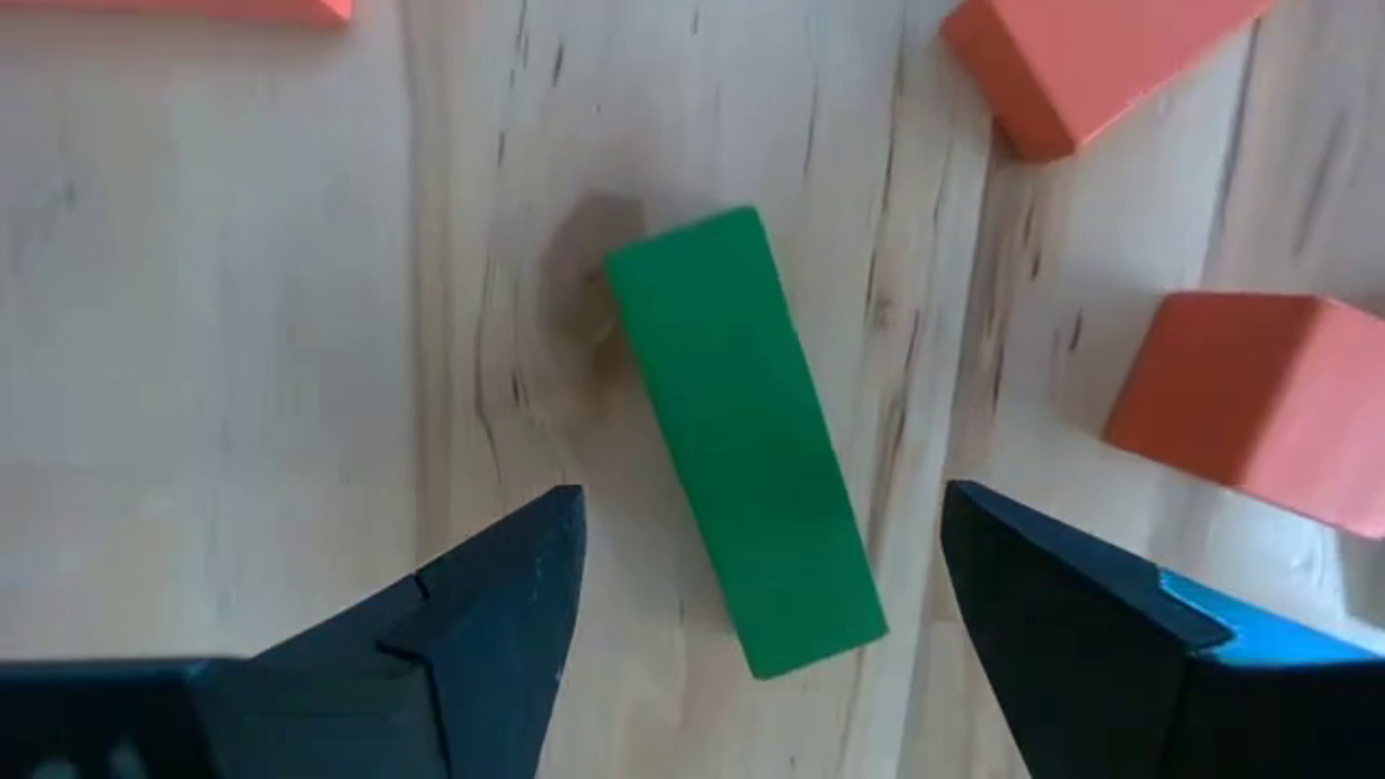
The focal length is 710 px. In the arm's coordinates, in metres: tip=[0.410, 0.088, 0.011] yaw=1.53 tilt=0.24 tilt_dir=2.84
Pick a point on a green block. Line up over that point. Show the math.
Green block: at (743, 498)
Going straight down, the gripper lands at: (770, 498)
Gap right in the image ≈ -0.005 m
Gap up in the image ≈ 0.000 m
Image right, in the arm's axes = (cos(yaw), sin(yaw)) = (cos(1.53), sin(1.53)) = (0.041, 0.999)
Image up, in the arm's axes = (-sin(yaw), cos(yaw)) = (-0.999, 0.041)
Move = gap right × image right + gap up × image up = -0.005 × (0.041, 0.999) + 0.000 × (-0.999, 0.041) = (0.000, -0.005) m
Goal = tip + move = (0.410, 0.088) + (0.000, -0.005) = (0.410, 0.083) m
Length of the move = √(0.000² + (-0.005)²) = 0.005 m
Lined up already (within 0.02 m)? 0.005 < 0.02, so yes
